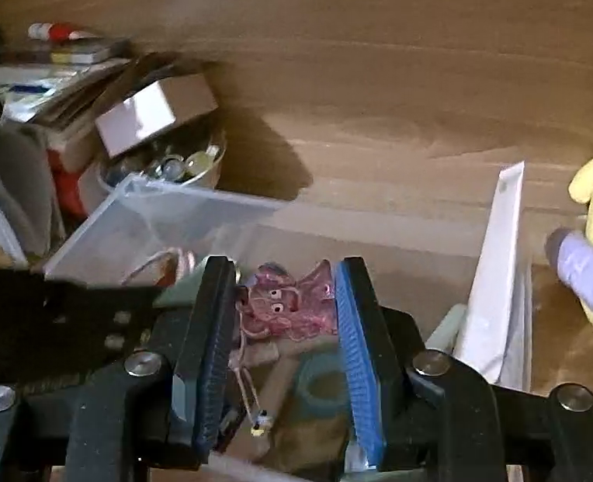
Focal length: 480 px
[request] Which one is more distant from the lens: the surface at 427,327 or the pink charm at pixel 289,308? Answer in a sentence.
[reply] Measured from the camera, the farther of the surface at 427,327 and the pink charm at pixel 289,308 is the surface at 427,327.
[request] How far is the surface at 411,36 from where the picture was taken? Give it in inches. A rough figure will do. Tell me briefly.
[reply] The depth of the surface at 411,36 is 12 inches.
[request] What is the depth value of the surface at 197,224? Give it in inches. A rough figure will do. Answer in a sentence.
[reply] Looking through the camera, the surface at 197,224 is about 13 inches away.
[request] Quick one: depth of the surface at 577,52? Give it in inches. A rough figure will do. Answer in a sentence.
[reply] The distance between the lens and the surface at 577,52 is 11 inches.
[request] I need to know: is the surface at 447,383 over 4.6 inches from the camera? Answer yes or no.
[reply] no
[request] Is the gap between the camera and the surface at 499,159 smaller than 8 inches? Answer yes or no.
[reply] no
[request] depth of the surface at 136,320
Give it in inches. A rough figure will do. Answer in a sentence.
[reply] From where the picture was taken, the surface at 136,320 is about 7 inches away.
[request] need distance the surface at 197,224 to the surface at 577,52
Give it in inches. A rough figure will do. Answer in a sentence.
[reply] distance from the surface at 197,224 to the surface at 577,52 is roughly 11 inches
